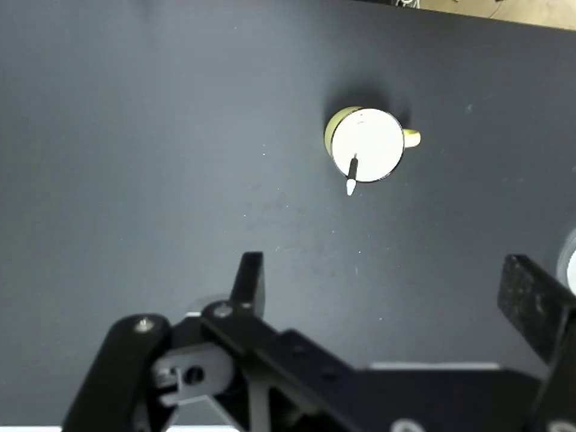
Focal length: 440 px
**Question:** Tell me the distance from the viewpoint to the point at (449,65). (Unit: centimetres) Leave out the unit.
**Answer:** 61.7

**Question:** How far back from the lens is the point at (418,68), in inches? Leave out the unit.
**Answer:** 24.2

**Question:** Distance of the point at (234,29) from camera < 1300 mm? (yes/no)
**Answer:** yes

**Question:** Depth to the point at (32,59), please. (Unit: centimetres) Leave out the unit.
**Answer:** 57.3

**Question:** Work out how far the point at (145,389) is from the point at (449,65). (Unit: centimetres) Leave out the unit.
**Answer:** 63.5

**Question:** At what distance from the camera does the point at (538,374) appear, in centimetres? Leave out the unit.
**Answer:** 80.0

